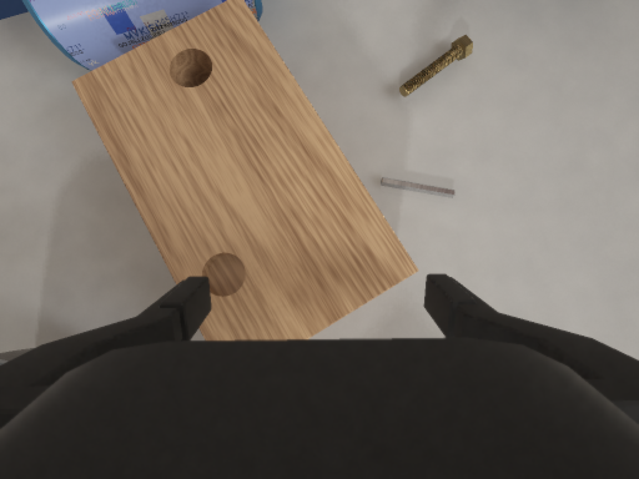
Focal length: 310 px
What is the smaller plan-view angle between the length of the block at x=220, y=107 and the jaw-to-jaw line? approximately 60 deg
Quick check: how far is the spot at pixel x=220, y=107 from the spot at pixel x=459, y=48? approximately 6.5 inches
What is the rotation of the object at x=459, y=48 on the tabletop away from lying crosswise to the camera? approximately 38 deg
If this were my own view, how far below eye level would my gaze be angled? approximately 81 deg
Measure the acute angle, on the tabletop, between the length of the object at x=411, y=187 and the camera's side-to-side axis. approximately 11 deg
